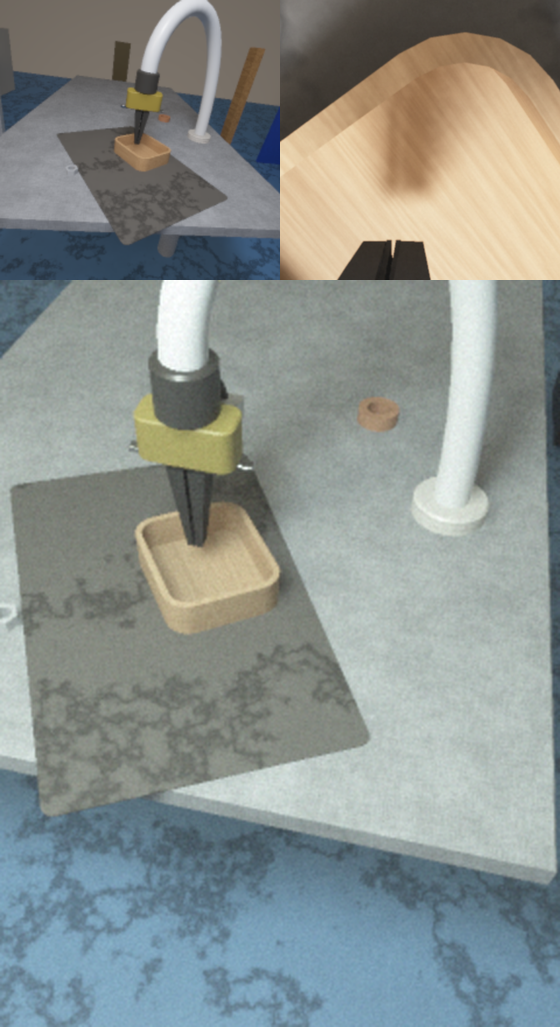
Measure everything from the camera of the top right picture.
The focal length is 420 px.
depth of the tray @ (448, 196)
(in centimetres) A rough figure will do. I'd say 14 centimetres.
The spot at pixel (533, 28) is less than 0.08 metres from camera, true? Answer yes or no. No.
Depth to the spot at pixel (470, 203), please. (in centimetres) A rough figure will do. Maybe 14 centimetres.
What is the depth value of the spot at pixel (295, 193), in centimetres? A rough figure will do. Depth: 15 centimetres.
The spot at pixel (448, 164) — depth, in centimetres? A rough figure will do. About 14 centimetres.
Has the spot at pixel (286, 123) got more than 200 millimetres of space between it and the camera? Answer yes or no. No.
